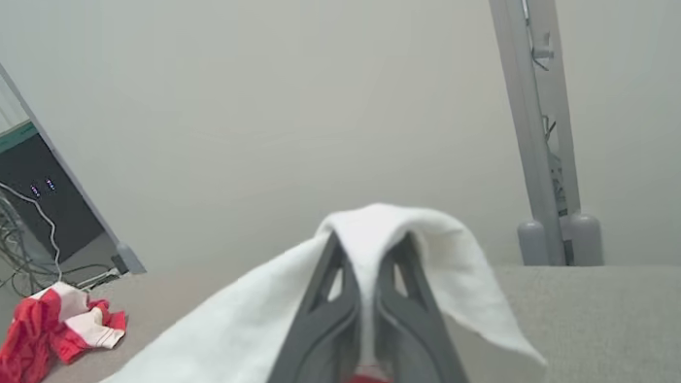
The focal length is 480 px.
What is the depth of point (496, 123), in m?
0.65
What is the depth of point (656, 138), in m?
0.59
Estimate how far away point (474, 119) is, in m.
0.66
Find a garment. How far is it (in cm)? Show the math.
Position in the image: (62, 325)
Opposite edges: (35, 293), (73, 360)
Apparent span = √((73 − 35)² + (360 − 293)²) = 77 px
Real span ≈ 8.4 cm
Depth = focal length × real span ÷ apparent span = 480 × 8.4 ÷ 77 = 52.4 cm
